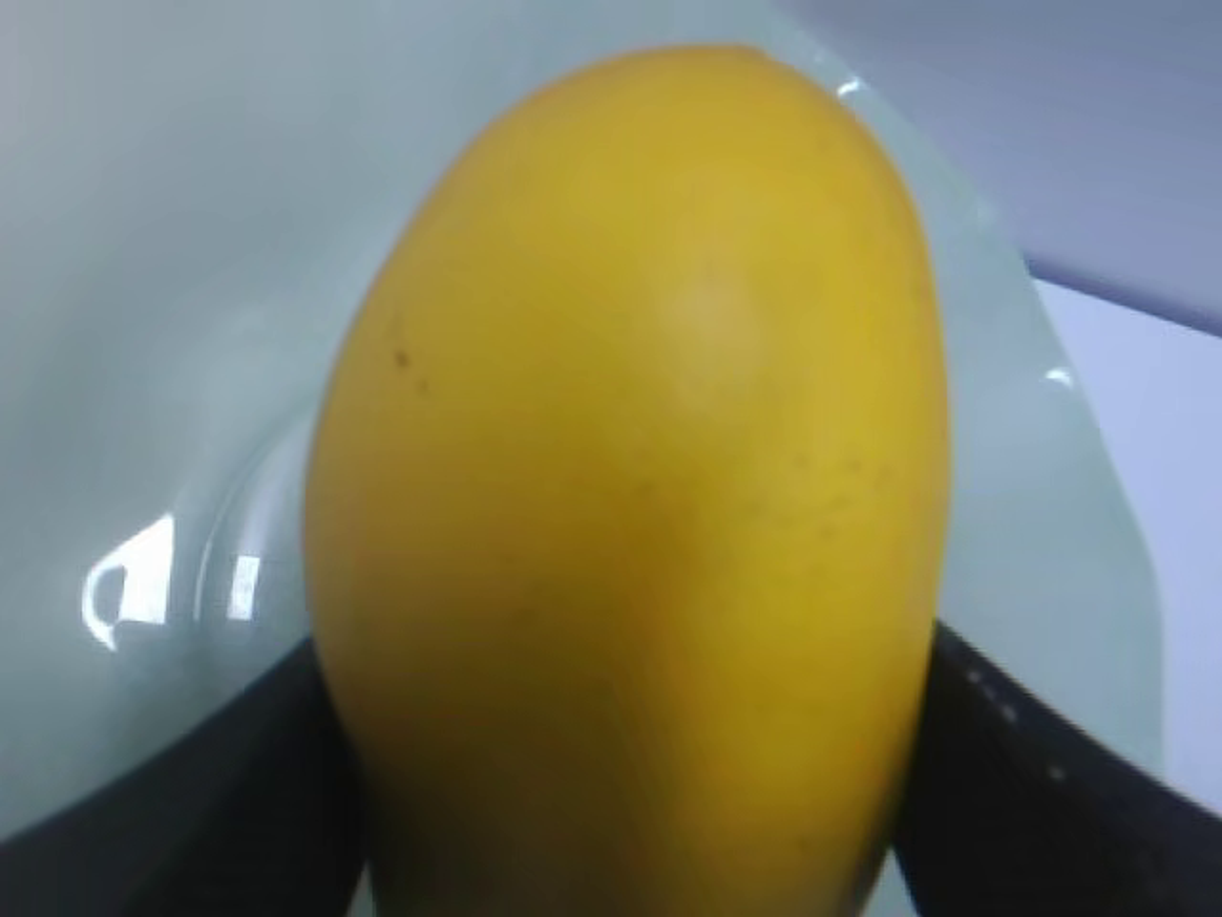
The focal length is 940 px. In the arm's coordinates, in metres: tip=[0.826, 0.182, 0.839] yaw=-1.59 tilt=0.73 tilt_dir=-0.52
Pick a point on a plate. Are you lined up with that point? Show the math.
Plate: at (153, 285)
Going straight down, the gripper lands at: (628, 671)
Gap right in the picture ≈ -0.064 m
Gap up in the picture ≈ 0.062 m
Picture right, in the arm's axes = (cos(yaw), sin(yaw)) = (cos(-1.59), sin(-1.59)) = (-0.019, -1.000)
Picture up, in the arm's axes = (-sin(yaw), cos(yaw)) = (1.000, -0.019)
Move = gap right * picture right + gap up * picture up = -0.064 * (-0.019, -1.000) + 0.062 * (1.000, -0.019) = (0.063, 0.063) m
Target = tip + move = (0.826, 0.182) + (0.063, 0.063) = (0.889, 0.245) m
Length of the move = sqrt(0.063^2 + 0.063^2) = 0.089 m
Lined up (within 0.02 m)? 0.089 >= 0.02, so no
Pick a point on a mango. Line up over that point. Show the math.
Mango: at (631, 497)
Going straight down, the gripper lands at: (628, 671)
Gap right in the picture ≈ -0.022 m
Gap up in the picture ≈ 0.013 m
Picture right, in the arm's axes = (cos(yaw), sin(yaw)) = (cos(-1.59), sin(-1.59)) = (-0.019, -1.000)
Picture up, in the arm's axes = (-sin(yaw), cos(yaw)) = (1.000, -0.019)
Move = gap right * picture right + gap up * picture up = -0.022 * (-0.019, -1.000) + 0.013 * (1.000, -0.019) = (0.013, 0.022) m
Target = tip + move = (0.826, 0.182) + (0.013, 0.022) = (0.839, 0.204) m
Length of the move = sqrt(0.013^2 + 0.022^2) = 0.026 m
Already lined up (within 0.02 m)? 0.026 >= 0.02, so no
